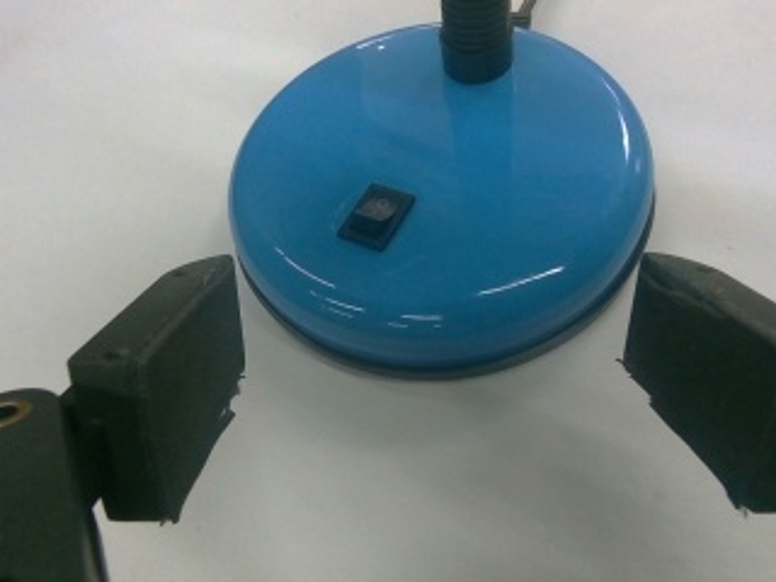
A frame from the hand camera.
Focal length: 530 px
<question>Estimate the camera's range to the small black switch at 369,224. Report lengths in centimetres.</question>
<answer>15.3 cm</answer>
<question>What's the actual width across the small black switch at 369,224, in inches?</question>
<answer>0.6 in</answer>
